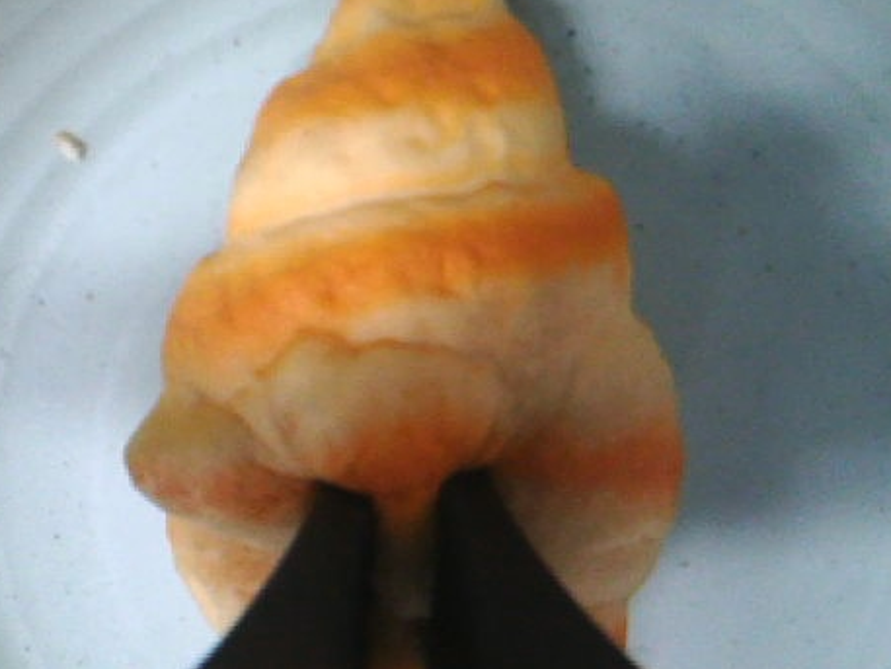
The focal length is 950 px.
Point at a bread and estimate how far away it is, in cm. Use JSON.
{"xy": [406, 314], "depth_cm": 11.3}
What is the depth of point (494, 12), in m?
0.132
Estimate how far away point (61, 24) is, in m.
0.138
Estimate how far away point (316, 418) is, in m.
0.110
